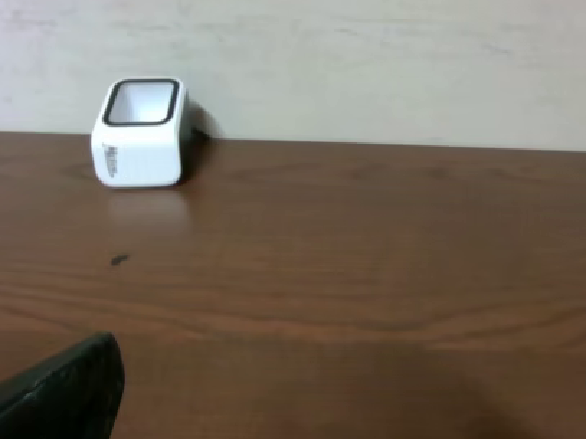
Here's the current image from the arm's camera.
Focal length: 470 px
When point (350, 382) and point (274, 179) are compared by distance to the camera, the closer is point (350, 382).
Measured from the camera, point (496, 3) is 49.1 centimeters away.
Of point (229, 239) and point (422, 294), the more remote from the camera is point (229, 239).
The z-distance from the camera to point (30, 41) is 60.4 centimeters.
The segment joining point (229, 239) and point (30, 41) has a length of 39.2 centimeters.
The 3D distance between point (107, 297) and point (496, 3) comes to 48.8 centimeters.
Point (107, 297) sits 37.4 centimeters from the camera.
